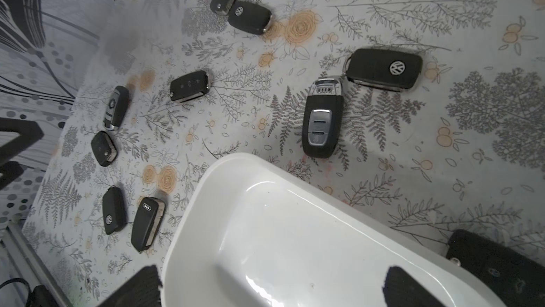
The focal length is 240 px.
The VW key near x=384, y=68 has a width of 36 millimeters.
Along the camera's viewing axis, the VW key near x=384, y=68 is 221 millimeters out.
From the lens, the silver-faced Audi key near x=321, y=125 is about 238 millimeters away.
